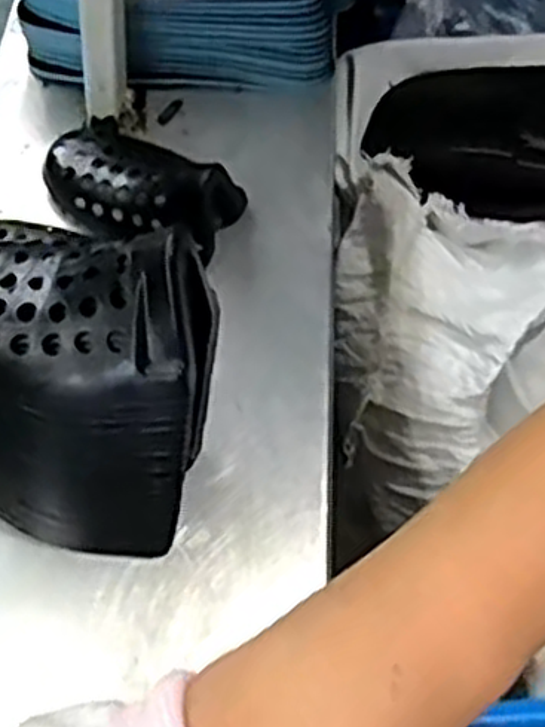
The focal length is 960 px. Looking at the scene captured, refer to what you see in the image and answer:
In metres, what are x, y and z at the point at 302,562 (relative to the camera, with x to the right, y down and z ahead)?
(0.014, 0.098, 0.496)

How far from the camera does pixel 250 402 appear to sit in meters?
0.538

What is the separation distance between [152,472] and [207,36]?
322mm

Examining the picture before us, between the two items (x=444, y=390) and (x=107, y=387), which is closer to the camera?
(x=107, y=387)

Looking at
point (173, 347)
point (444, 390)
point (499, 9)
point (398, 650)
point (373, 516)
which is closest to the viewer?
point (398, 650)

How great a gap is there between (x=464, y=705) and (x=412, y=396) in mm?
432

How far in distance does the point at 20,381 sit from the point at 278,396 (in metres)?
0.170

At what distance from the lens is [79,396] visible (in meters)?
0.413

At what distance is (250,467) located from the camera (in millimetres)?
521

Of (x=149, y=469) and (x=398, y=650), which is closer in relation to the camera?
(x=398, y=650)

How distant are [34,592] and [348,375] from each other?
0.330 meters

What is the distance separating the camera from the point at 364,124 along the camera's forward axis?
0.773m

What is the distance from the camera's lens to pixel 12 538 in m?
0.488

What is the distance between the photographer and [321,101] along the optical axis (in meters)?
0.653

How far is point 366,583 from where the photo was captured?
0.936 feet

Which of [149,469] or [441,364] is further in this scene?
[441,364]

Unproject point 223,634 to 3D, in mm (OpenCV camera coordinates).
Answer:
(-24, 127, 475)

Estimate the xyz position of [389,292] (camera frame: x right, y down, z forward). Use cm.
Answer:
(8.6, -5.3, 71.9)

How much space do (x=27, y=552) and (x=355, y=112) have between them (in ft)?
1.549

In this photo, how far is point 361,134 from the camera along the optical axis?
2.522 ft

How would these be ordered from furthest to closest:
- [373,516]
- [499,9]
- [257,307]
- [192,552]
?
[499,9]
[373,516]
[257,307]
[192,552]

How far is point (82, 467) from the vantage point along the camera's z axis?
0.443m

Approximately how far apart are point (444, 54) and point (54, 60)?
1.258ft
